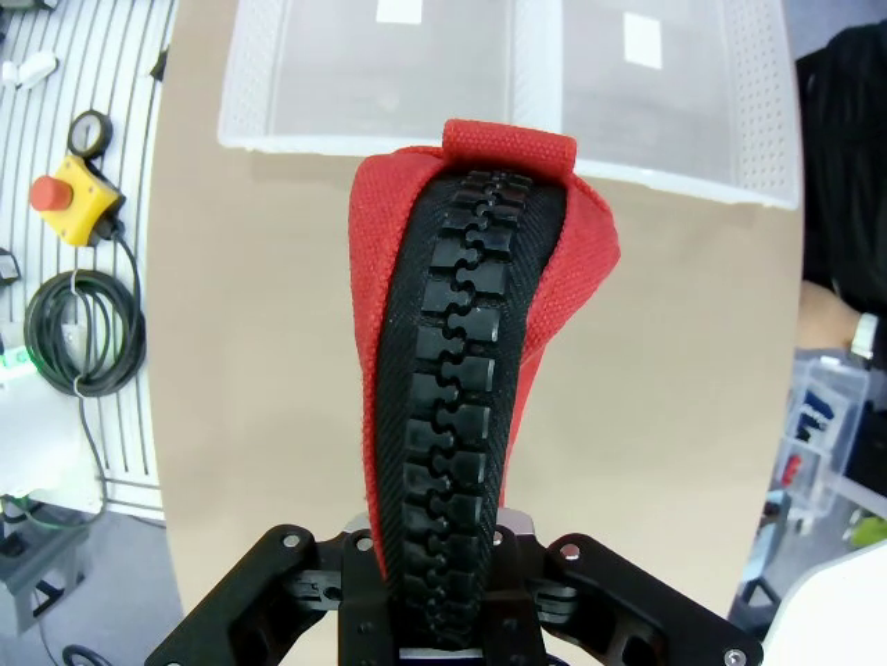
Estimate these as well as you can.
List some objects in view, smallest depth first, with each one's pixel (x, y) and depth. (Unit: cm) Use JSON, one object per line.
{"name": "black fabric", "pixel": [542, 218], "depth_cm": 8.3}
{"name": "black fabric", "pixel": [843, 85], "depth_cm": 36.3}
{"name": "clear plastic box", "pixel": [690, 97], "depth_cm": 37.0}
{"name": "black pressure gauge", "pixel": [89, 136], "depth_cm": 44.1}
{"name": "coiled black cable", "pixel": [117, 339], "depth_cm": 48.6}
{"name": "clear plastic box", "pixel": [826, 397], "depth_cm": 137.3}

